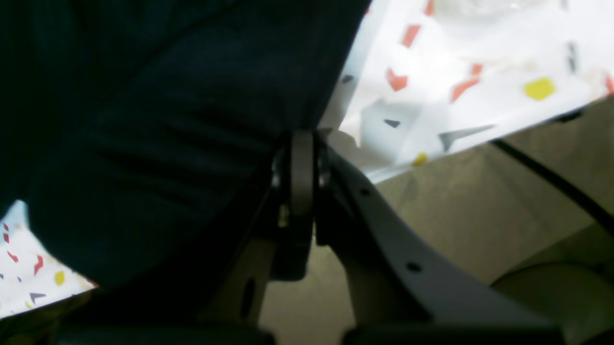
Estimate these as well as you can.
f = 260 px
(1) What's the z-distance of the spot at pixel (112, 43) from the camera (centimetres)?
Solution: 12.2
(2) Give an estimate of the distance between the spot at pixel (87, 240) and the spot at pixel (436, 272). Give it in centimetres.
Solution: 18.6
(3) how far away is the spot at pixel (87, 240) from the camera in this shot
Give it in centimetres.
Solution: 15.4
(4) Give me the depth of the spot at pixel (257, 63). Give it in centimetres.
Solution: 12.0
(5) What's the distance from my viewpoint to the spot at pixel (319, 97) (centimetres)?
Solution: 12.2
